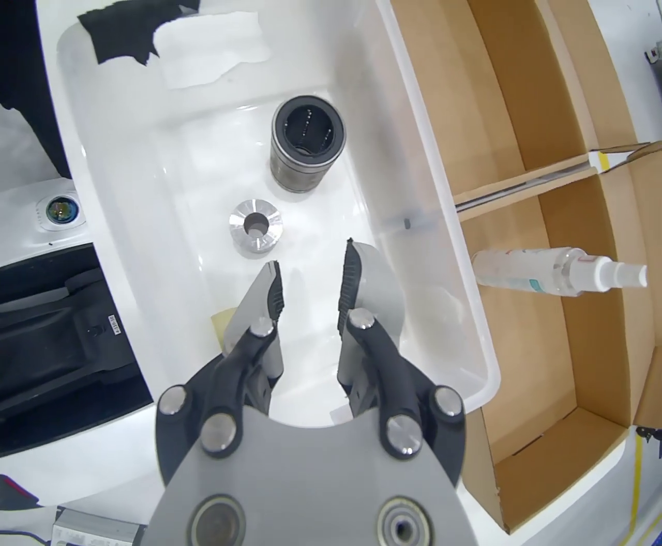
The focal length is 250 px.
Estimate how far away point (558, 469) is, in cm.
24.9
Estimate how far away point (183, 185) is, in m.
0.218
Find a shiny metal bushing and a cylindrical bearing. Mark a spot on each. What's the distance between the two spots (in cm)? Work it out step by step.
Shiny metal bushing: pixel (256, 222), depth: about 18.9 cm
Cylindrical bearing: pixel (309, 135), depth: about 19.5 cm
Difference across the image: about 8.1 cm
Depth difference = 19.5 - 18.9 = 0.6 cm
Total distance = sqrt(difference across the image^2 + depth difference^2) = sqrt(8.1^2 + 0.6^2) = 8.1 cm
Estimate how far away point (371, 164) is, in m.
0.225
